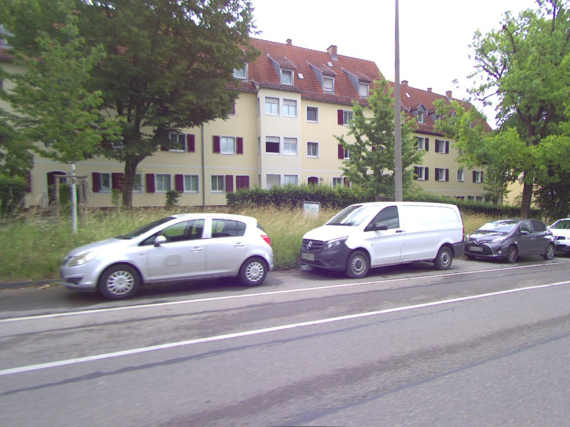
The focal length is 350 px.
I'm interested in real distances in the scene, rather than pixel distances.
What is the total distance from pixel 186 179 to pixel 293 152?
849cm

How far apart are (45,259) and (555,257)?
1591 cm

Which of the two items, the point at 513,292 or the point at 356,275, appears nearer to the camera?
the point at 513,292

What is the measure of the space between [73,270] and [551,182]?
94.9 ft

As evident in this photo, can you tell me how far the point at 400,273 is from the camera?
29.0ft

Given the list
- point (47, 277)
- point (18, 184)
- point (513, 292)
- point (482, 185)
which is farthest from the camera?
point (482, 185)

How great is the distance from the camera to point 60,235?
30.9 feet

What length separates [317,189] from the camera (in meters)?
22.3

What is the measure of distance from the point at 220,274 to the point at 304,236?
278 centimetres

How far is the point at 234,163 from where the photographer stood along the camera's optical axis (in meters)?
27.6

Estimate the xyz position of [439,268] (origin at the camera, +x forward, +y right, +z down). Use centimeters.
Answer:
(958, 434, 149)

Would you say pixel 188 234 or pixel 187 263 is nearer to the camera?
pixel 187 263

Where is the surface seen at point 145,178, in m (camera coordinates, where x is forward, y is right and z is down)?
(25.22, -9.71, -2.34)

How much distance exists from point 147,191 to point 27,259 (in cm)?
1843

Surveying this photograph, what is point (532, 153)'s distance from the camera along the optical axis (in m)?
18.7

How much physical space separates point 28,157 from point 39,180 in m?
12.2

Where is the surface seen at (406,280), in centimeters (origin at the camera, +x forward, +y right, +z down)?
(786, 279, 147)

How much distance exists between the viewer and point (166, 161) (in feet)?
84.5

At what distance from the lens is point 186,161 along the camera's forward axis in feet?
86.1

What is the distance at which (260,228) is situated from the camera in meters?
7.84

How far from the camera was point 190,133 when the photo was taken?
26.3m

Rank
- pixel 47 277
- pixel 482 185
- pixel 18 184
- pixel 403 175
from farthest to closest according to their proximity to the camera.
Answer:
pixel 482 185 → pixel 18 184 → pixel 403 175 → pixel 47 277

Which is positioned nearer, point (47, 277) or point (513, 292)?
point (513, 292)
